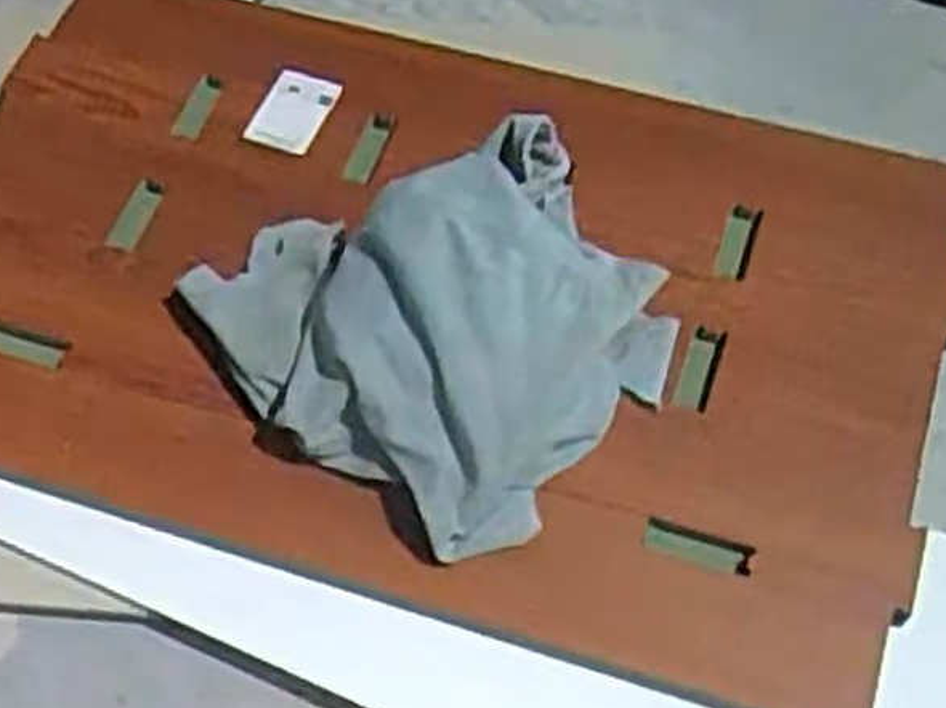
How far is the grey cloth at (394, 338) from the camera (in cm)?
65.3
